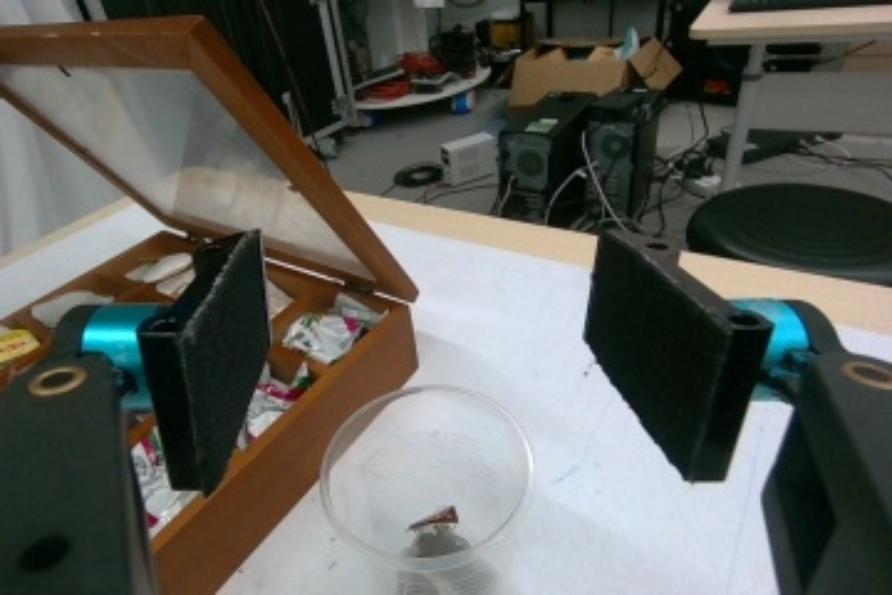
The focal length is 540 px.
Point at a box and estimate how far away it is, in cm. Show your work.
Location: (578, 68)
Edge pixels: (513, 76), (670, 57)
Size in the image = √((670 − 513)² + (76 − 57)²) = 158 px
Actual size ≈ 67.7 cm
Distance = focal length × actual size / size in the image = 540 × 67.7 / 158 = 231.4 cm
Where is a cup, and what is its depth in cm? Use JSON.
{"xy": [427, 457], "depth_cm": 21.3}
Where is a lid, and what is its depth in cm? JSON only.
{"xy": [139, 90], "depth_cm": 24.1}
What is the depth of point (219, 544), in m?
0.239
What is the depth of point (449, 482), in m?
0.218
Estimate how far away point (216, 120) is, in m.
0.229
